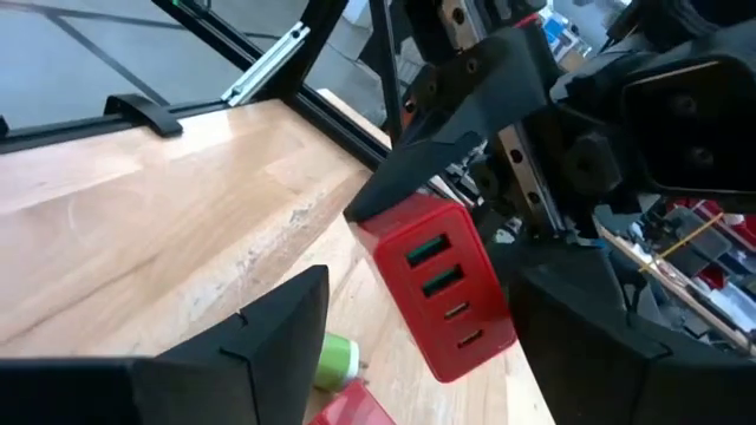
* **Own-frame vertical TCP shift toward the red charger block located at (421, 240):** up
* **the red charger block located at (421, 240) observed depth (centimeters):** 9.7
